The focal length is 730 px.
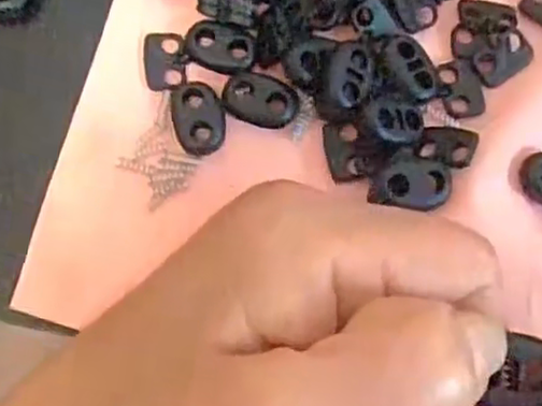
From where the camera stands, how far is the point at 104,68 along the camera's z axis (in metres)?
0.213

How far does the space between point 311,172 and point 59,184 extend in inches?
2.79

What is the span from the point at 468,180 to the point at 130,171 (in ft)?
0.314

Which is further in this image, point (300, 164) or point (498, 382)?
point (300, 164)

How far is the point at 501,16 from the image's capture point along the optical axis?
220mm

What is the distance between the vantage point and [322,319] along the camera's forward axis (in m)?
0.129

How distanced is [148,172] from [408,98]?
78 millimetres

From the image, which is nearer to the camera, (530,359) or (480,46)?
(530,359)

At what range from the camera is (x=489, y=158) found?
0.208m

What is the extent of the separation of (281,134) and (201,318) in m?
0.094

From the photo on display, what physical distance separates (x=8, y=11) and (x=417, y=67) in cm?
12.4

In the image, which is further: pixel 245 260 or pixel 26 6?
pixel 26 6

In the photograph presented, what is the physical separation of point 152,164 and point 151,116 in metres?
0.015

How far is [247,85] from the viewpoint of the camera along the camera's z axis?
0.213 metres

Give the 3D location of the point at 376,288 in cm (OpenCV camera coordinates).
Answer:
(2.0, 1.6, 13.5)

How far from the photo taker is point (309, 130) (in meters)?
0.213

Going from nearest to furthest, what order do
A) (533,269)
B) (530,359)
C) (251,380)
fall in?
(251,380), (530,359), (533,269)

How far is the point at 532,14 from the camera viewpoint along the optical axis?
0.721ft

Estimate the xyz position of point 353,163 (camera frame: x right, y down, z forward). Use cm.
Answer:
(2.4, -1.1, 20.9)

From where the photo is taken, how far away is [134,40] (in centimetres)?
21.5

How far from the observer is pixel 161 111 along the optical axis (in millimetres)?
213

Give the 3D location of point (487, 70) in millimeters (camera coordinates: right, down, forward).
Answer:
(65, -40, 217)

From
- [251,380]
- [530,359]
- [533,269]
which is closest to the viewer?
[251,380]
